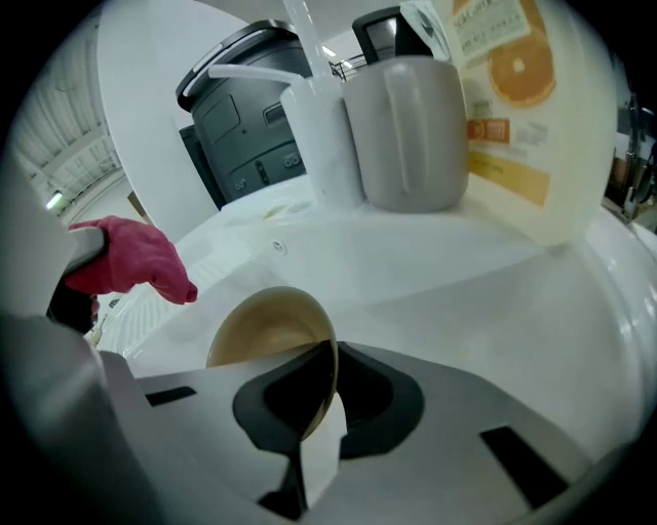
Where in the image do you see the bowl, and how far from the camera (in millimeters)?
[269, 327], 131 millimeters

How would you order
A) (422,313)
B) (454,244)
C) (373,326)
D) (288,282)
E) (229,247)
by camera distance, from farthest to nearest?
(229,247) > (288,282) > (373,326) > (422,313) > (454,244)

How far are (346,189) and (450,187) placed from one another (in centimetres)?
8.4

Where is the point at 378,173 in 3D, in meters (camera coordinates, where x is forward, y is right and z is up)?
(0.093, 0.031, 0.061)

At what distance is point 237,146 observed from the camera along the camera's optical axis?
405 millimetres

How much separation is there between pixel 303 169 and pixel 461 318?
0.536m

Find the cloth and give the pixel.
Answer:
(131,257)

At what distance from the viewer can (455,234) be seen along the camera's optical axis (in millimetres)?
79

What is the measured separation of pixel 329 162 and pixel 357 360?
0.147m

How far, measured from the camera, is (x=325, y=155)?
115mm

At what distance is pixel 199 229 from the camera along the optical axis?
35.1 centimetres

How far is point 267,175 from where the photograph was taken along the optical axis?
472mm

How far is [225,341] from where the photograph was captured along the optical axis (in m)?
0.116

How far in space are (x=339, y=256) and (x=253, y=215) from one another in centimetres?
20.7

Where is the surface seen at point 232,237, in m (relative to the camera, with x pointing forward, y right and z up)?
(0.260, -0.187, 0.053)

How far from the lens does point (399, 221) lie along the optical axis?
3.91 inches

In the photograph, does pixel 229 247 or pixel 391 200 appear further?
pixel 229 247

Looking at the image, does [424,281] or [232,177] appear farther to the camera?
[232,177]

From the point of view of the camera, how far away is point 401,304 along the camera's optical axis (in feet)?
0.460
